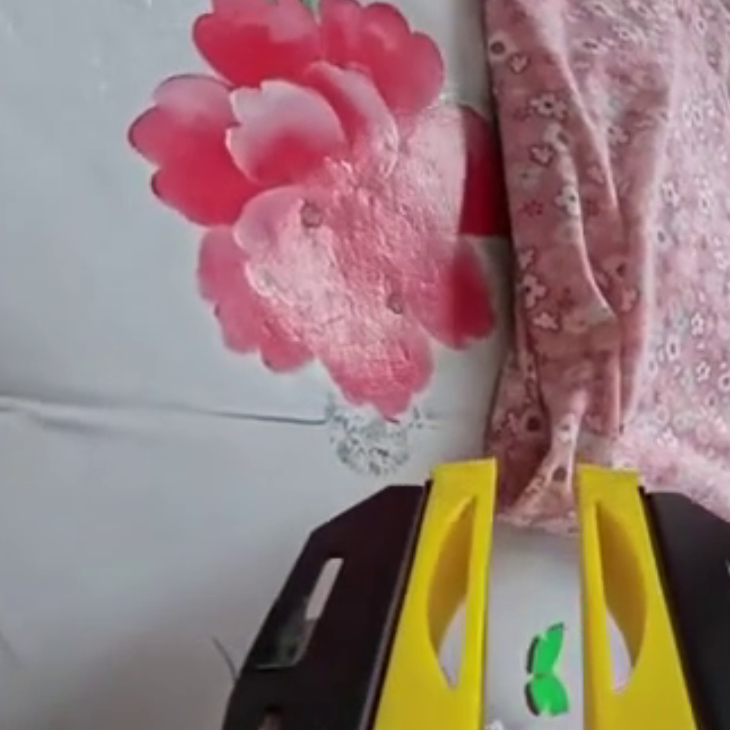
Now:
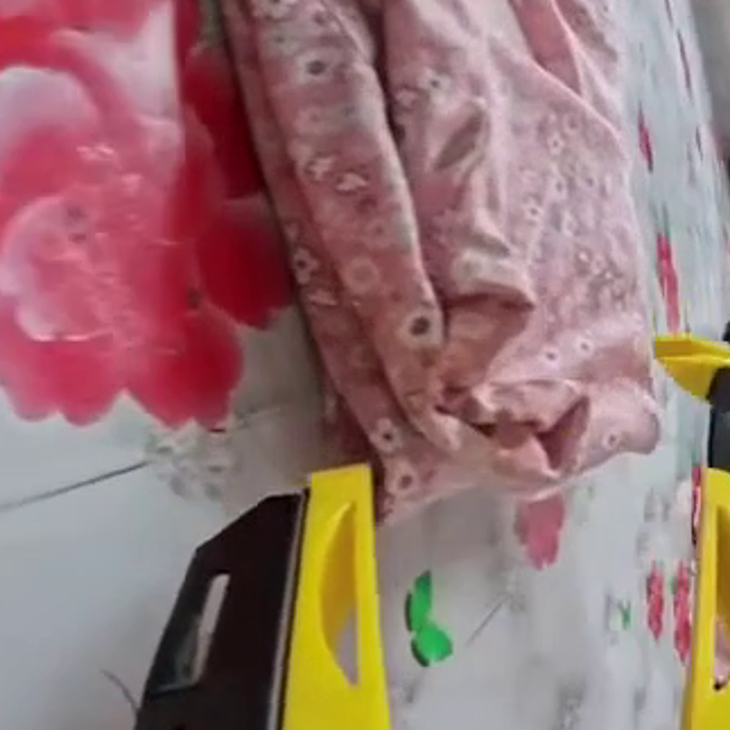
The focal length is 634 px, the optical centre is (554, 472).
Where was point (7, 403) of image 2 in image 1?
[218, 331]
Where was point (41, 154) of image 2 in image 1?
[291, 153]
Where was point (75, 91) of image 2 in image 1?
[328, 112]
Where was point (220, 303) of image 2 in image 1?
[419, 317]
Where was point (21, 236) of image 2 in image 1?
[261, 209]
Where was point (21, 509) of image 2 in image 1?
[202, 419]
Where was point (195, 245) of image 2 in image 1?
[407, 263]
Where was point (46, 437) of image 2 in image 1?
[242, 369]
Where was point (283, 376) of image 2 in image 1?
[465, 395]
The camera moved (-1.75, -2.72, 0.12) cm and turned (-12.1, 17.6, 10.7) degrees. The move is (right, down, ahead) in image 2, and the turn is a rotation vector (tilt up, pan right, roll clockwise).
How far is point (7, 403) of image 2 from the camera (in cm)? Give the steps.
Same point in image 1: (218, 331)
Lens distortion: too large to triangulate
Depth by eye ≈ 10.3 cm
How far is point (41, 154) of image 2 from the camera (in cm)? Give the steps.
Same point in image 1: (291, 153)
Lens distortion: too large to triangulate
Depth by eye ≈ 10.5 cm
